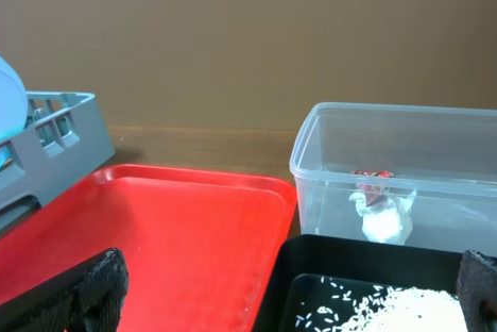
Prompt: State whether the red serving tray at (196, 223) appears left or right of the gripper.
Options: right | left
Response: left

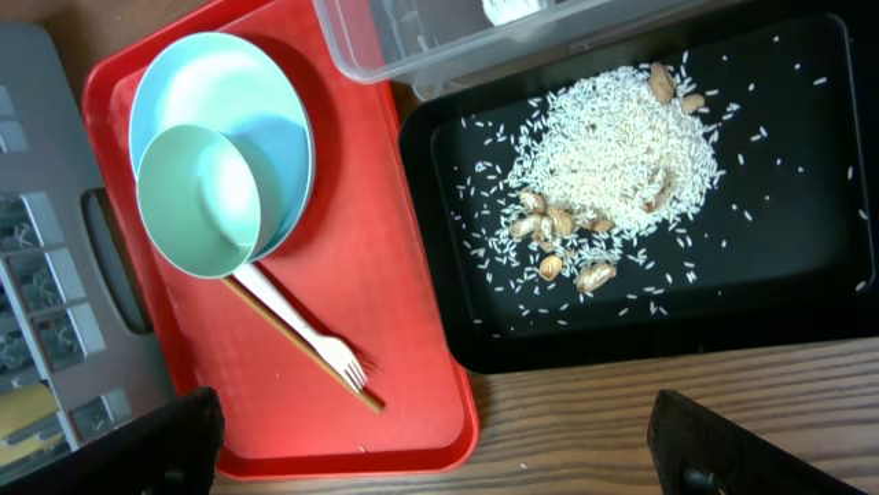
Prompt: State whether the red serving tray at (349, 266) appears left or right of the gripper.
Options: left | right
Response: left

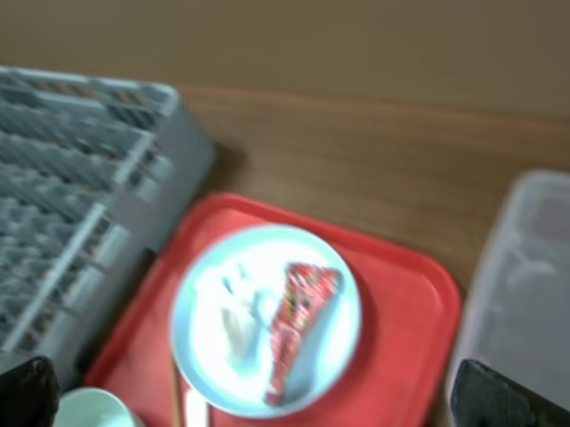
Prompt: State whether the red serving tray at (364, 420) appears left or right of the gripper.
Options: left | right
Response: right

